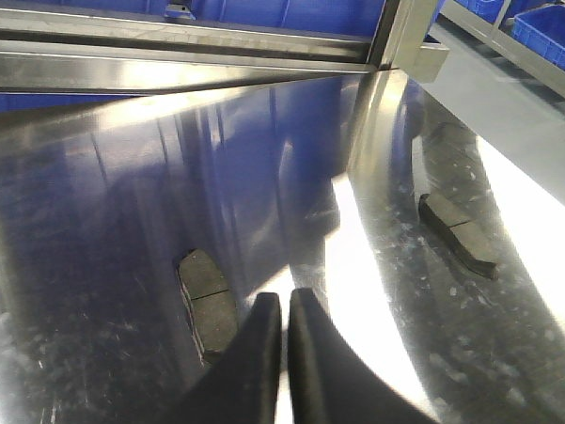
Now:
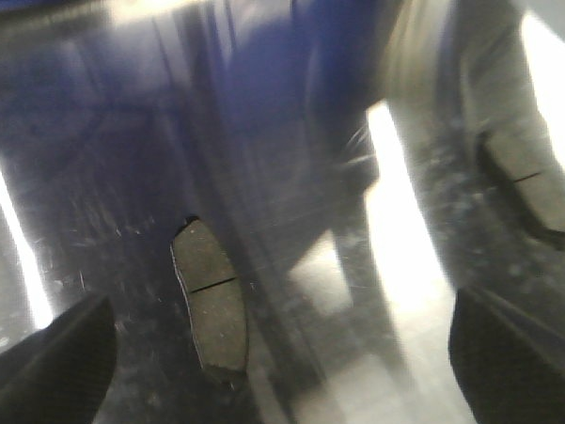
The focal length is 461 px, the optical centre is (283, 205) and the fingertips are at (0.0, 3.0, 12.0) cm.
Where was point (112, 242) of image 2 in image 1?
[129, 266]
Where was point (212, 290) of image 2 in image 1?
[210, 297]
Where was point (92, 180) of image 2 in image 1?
[114, 223]
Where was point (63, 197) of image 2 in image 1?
[90, 236]
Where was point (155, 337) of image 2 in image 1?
[162, 334]
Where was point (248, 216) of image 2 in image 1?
[237, 250]
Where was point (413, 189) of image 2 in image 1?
[366, 234]
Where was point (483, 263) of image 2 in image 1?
[427, 286]
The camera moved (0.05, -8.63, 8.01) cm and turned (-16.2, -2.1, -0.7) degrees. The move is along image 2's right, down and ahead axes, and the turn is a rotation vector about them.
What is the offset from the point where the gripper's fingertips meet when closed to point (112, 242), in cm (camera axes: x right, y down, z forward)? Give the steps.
Match in image 1: (129, 266)
Lens distortion: small
With the camera's turn undone = (129, 266) rotated by (16.2, 2.1, 0.7) degrees = (147, 133)
Disparity in y = 133 - 242 = -109 px
Pixels from centre = 133 - 205 = -72 px
Depth = (focal length * move down - pixels from centre * move ahead) / disparity = (461 * (-8.63) - (-72) * 8.01) / (-109) = (-3978.43 - (-576.72)) / (-109) = -3401.71 / (-109) = 31.2 cm
Right of the camera = (x - centre x) * depth / focal length = (112 - 283) * 31.2 / 461 = -11.6 cm
Down from the camera = (y - centre y) * depth / focal length = (242 - 205) * 31.2 / 461 = 2.5 cm
Offset = (right, down, depth) - fingertips = (-11.6, 2.5, 31.2) - (0.0, 3.0, 12.0) = (-11.6, -0.5, 19.2) cm
Would the fingertips close on that exact spot? no
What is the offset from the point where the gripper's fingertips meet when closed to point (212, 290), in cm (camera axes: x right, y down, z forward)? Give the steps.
Match in image 1: (210, 297)
Lens distortion: small
With the camera's turn undone = (210, 297) rotated by (16.2, 2.1, 0.7) degrees = (228, 164)
Disparity in y = 164 - 290 = -126 px
Pixels from centre = 164 - 205 = -41 px
Depth = (focal length * move down - pixels from centre * move ahead) / disparity = (461 * (-8.63) - (-41) * 8.01) / (-126) = (-3978.43 - (-328.41)) / (-126) = -3650.02 / (-126) = 29.0 cm
Right of the camera = (x - centre x) * depth / focal length = (212 - 283) * 29.0 / 461 = -4.5 cm
Down from the camera = (y - centre y) * depth / focal length = (290 - 205) * 29.0 / 461 = 5.3 cm
Offset = (right, down, depth) - fingertips = (-4.5, 5.3, 29.0) - (0.0, 3.0, 12.0) = (-4.5, 2.3, 17.0) cm
Would the fingertips close on that exact spot? no
